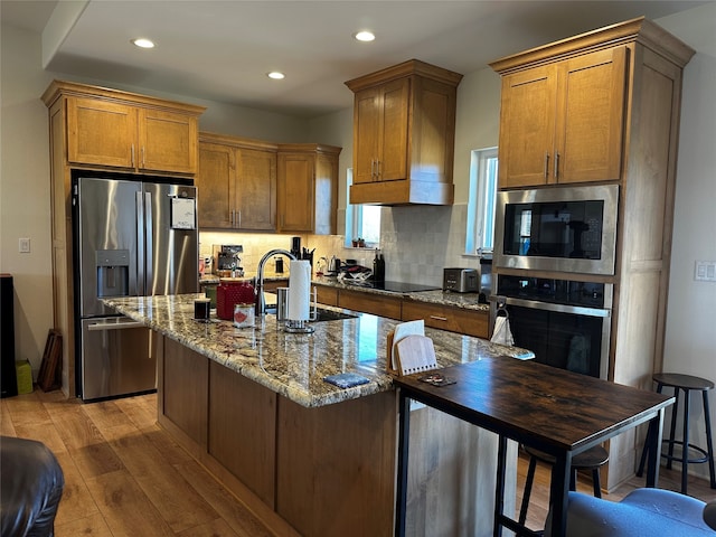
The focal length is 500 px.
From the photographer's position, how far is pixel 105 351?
386 cm

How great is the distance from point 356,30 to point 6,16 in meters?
2.67

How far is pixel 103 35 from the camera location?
3.34 metres

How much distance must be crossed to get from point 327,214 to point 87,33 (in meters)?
2.66

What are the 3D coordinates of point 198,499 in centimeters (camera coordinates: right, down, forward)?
(-79, 114, 246)

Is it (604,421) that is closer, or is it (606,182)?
(604,421)

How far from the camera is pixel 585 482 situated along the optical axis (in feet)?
8.98

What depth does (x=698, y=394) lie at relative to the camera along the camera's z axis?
9.30ft

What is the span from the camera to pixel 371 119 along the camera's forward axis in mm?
4090

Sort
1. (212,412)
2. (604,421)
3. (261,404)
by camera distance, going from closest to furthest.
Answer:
(604,421), (261,404), (212,412)

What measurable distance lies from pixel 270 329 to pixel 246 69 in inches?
103

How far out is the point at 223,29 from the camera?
10.6 feet

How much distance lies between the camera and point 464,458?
1791mm

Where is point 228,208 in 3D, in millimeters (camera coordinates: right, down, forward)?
(-1281, -593, 4945)

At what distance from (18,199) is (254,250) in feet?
7.16

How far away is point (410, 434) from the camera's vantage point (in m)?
1.61

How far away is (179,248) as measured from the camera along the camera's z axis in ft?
13.6

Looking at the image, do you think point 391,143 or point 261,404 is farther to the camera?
point 391,143

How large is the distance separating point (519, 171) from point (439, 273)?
1440 millimetres

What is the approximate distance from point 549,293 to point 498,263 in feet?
1.22

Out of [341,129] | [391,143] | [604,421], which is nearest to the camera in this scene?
[604,421]

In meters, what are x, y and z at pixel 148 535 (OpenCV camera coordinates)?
(-0.91, 1.16, 2.17)
